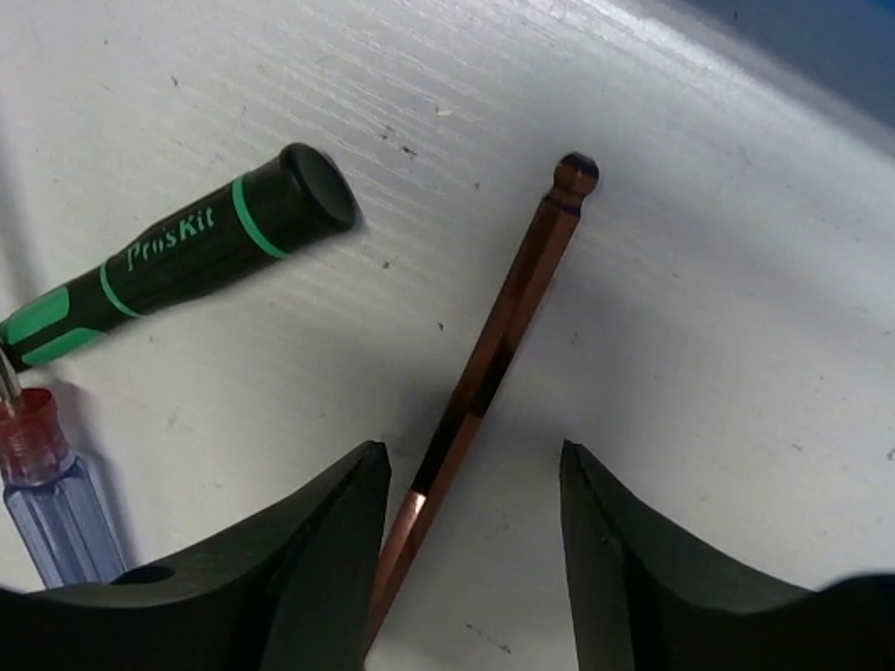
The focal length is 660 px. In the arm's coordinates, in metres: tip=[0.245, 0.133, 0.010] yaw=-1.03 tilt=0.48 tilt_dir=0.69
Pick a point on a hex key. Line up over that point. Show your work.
Hex key: at (554, 224)
Where the gripper would land: (472, 459)
Offset right in the picture ≈ 0.016 m
Offset up in the picture ≈ 0.054 m
Picture right, in the arm's axes = (cos(yaw), sin(yaw)) = (cos(-1.03), sin(-1.03)) = (0.515, -0.857)
Picture up, in the arm's axes = (-sin(yaw), cos(yaw)) = (0.857, 0.515)
Move = offset right × picture right + offset up × picture up = 0.016 × (0.515, -0.857) + 0.054 × (0.857, 0.515) = (0.055, 0.014) m
New position = tip + move = (0.245, 0.133) + (0.055, 0.014) = (0.300, 0.147) m
Length of the move = √(0.055² + 0.014²) = 0.057 m
Already lined up (within 0.02 m)? 0.057 ≥ 0.02, so no
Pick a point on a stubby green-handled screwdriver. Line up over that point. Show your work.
Stubby green-handled screwdriver: at (295, 200)
Where the gripper would land: (472, 459)
Offset right in the picture ≈ -0.027 m
Offset up in the picture ≈ 0.060 m
Picture right, in the arm's axes = (cos(yaw), sin(yaw)) = (cos(-1.03), sin(-1.03)) = (0.515, -0.857)
Picture up, in the arm's axes = (-sin(yaw), cos(yaw)) = (0.857, 0.515)
Move = offset right × picture right + offset up × picture up = -0.027 × (0.515, -0.857) + 0.060 × (0.857, 0.515) = (0.038, 0.054) m
New position = tip + move = (0.245, 0.133) + (0.038, 0.054) = (0.283, 0.187) m
Length of the move = √(0.038² + 0.054²) = 0.066 m
Already lined up (within 0.02 m)? 0.066 ≥ 0.02, so no
